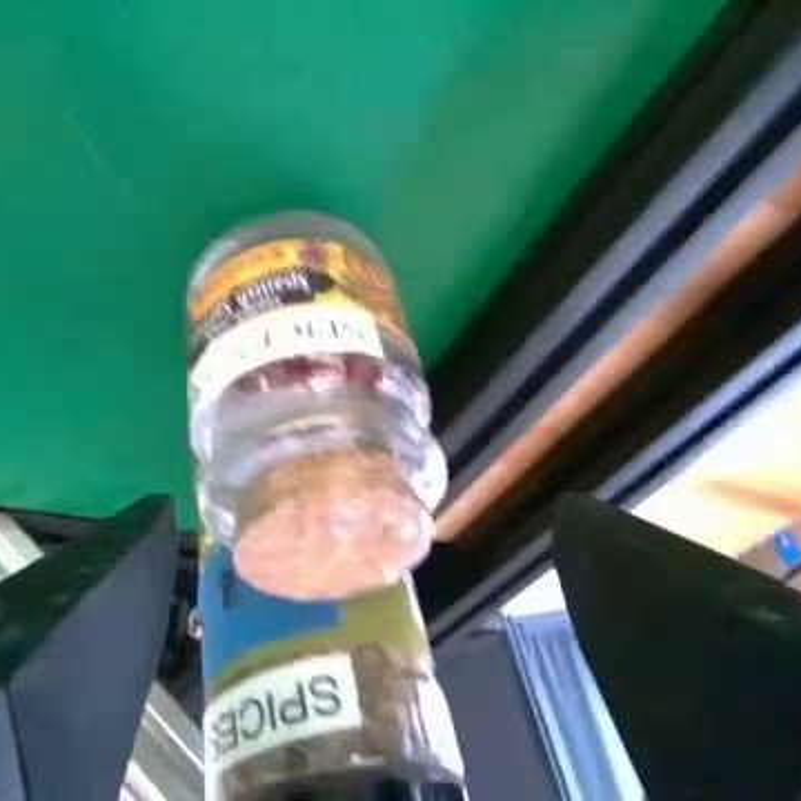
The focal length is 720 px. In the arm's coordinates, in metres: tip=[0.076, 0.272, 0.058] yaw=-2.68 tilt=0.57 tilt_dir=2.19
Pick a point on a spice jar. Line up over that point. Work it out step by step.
Spice jar: at (319, 455)
Going straight down, the gripper lands at: (378, 519)
Offset right in the image ≈ -0.009 m
Offset up in the image ≈ 0.011 m
Image right, in the arm's axes = (cos(yaw), sin(yaw)) = (cos(-2.68), sin(-2.68)) = (-0.895, -0.445)
Image up, in the arm's axes = (-sin(yaw), cos(yaw)) = (0.445, -0.895)
Move = offset right × image right + offset up × image up = -0.009 × (-0.895, -0.445) + 0.011 × (0.445, -0.895) = (0.013, -0.006) m
Target = tip + move = (0.076, 0.272) + (0.013, -0.006) = (0.089, 0.266) m
Distance to move = √(0.013² + (-0.006)²) = 0.014 m
Lined up before the move (within 0.02 m)? 0.014 < 0.02, so yes
